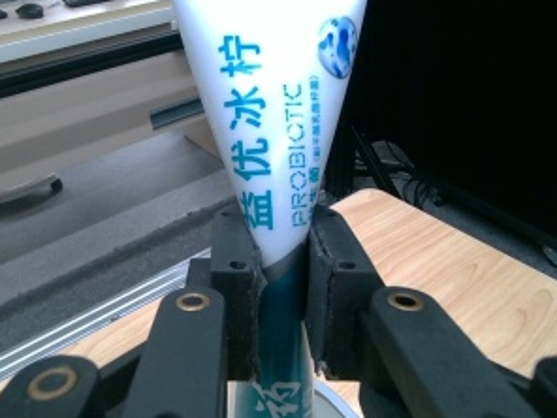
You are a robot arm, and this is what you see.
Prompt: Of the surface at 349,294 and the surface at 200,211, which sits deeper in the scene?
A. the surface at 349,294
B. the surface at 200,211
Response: B.

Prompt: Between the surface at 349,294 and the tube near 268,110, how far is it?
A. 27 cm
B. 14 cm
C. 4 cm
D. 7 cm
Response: C.

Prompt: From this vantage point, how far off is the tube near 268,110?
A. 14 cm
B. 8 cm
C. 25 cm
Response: B.

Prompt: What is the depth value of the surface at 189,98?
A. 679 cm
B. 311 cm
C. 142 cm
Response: C.

